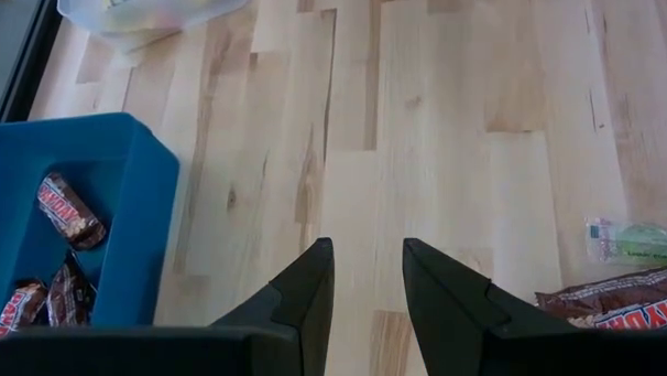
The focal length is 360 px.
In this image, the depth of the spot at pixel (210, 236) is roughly 311 millimetres.
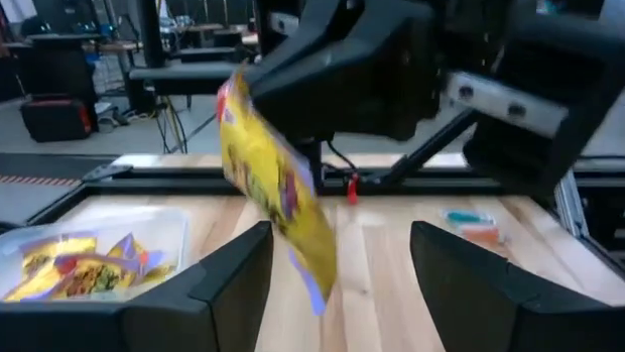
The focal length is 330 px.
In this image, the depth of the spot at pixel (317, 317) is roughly 314 millimetres.
